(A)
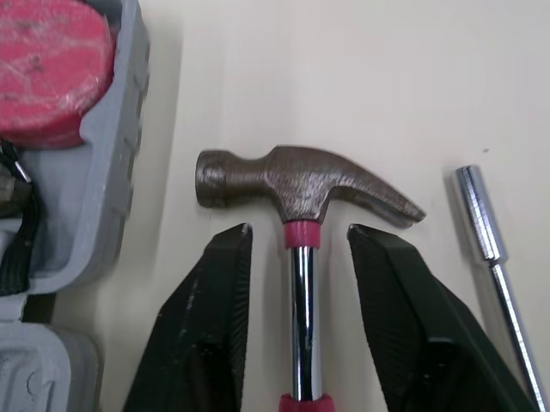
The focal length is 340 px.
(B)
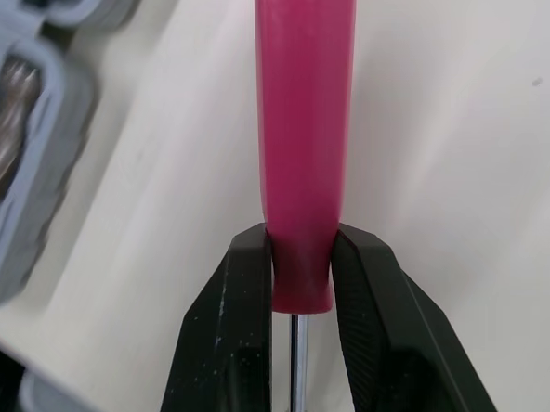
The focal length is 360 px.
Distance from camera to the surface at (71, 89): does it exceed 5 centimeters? Yes
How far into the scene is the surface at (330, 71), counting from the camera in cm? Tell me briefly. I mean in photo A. Roughly 13.5 centimeters from the viewpoint.
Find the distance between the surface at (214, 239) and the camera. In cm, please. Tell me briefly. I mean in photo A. Approximately 8.8 centimeters.
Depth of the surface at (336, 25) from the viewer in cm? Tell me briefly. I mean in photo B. Estimated at 7.3 centimeters.
